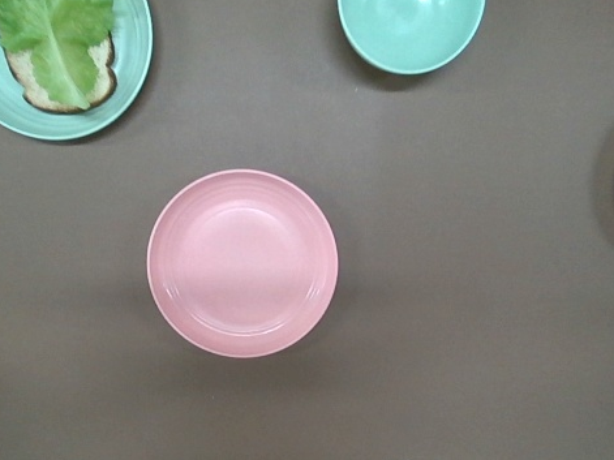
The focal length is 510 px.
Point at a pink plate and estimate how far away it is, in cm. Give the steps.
Pixel: (244, 262)
Endpoints: (146, 263), (338, 263)
Apparent size = 338 - 146 = 192 px
Real size ≈ 19.9 cm
Depth = focal length · real size / apparent size = 510 · 19.9 / 192 = 52.9 cm
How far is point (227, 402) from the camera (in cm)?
58.5
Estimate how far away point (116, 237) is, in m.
0.545
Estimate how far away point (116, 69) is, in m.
0.505
